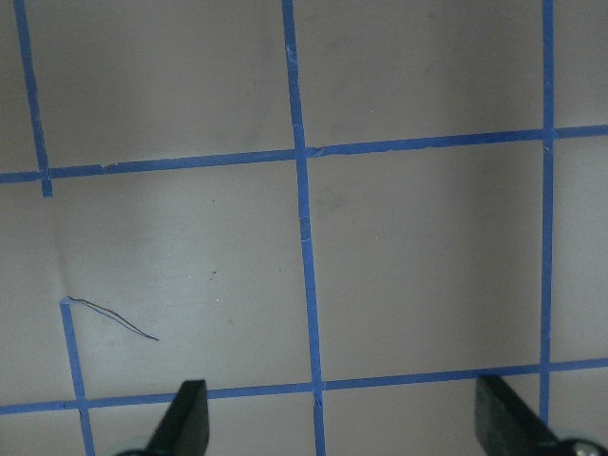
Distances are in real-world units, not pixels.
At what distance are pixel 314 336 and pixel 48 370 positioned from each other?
0.277m

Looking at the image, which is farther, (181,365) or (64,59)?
(181,365)

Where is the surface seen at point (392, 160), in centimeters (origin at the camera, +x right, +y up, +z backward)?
(8.4, 6.6, -42.6)

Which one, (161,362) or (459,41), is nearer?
(459,41)

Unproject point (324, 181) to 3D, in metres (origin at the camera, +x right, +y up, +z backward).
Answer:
(0.018, 0.045, -0.429)

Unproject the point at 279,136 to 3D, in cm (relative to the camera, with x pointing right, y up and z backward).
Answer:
(-2.5, 8.7, -42.1)

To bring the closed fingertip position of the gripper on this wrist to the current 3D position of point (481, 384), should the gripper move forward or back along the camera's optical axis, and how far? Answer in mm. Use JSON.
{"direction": "back", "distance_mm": 19}

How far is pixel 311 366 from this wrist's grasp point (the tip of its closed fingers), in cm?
31.1

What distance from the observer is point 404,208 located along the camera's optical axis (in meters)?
0.434

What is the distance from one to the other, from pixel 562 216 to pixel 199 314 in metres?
0.377

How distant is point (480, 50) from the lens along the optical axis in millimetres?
411

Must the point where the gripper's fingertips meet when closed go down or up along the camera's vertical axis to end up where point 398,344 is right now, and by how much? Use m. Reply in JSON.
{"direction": "down", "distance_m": 0.063}

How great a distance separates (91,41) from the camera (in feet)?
1.326

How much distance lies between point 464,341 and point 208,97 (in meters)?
0.353

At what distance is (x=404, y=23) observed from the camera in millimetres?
406

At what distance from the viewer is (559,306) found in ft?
1.486

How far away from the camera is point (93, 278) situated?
44.0 centimetres

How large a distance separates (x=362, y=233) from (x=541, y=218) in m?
0.178

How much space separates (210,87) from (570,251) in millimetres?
389

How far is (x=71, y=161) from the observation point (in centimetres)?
42.1

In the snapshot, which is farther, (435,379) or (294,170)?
(435,379)

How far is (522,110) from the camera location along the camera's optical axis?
0.421 metres

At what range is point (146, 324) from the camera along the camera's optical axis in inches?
17.66

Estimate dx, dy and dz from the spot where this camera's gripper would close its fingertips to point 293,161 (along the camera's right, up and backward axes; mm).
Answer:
(-24, 121, -265)

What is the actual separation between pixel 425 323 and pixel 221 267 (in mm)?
215
